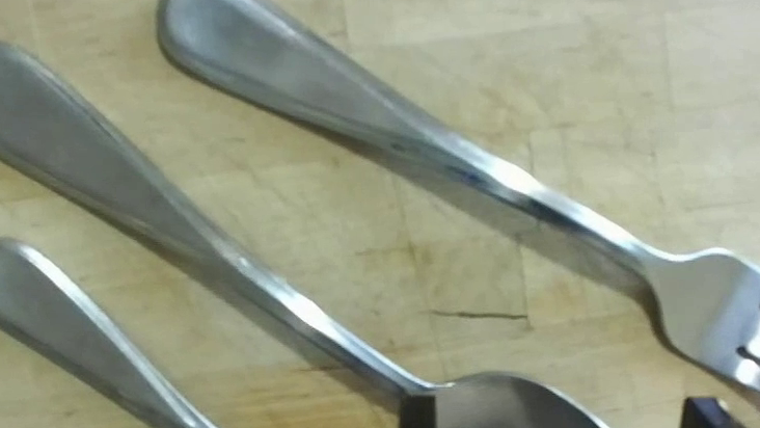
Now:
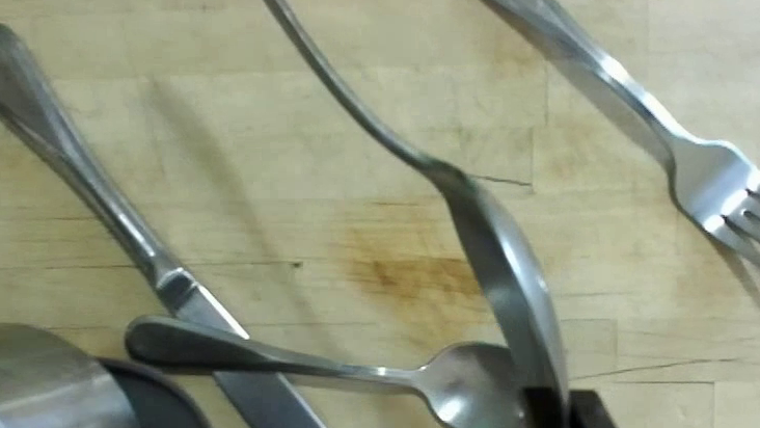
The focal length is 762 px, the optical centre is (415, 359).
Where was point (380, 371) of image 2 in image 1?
out of view
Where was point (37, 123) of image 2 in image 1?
out of view
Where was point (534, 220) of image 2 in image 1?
[536, 367]
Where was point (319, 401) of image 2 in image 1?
out of view
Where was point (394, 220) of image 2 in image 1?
[328, 392]
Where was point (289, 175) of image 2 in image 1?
[156, 343]
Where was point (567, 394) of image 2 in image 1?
moved
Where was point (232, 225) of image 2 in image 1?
out of view
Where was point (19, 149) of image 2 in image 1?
out of view
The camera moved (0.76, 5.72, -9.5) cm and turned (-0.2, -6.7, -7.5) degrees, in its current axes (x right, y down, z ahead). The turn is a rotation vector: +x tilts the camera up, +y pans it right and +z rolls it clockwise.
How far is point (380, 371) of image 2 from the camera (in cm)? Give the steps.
In image 1: out of view, so can't triangulate
Depth by eye ~ 28.6 cm
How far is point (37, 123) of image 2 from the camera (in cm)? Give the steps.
In image 1: out of view, so can't triangulate
Depth by eye ~ 28.5 cm
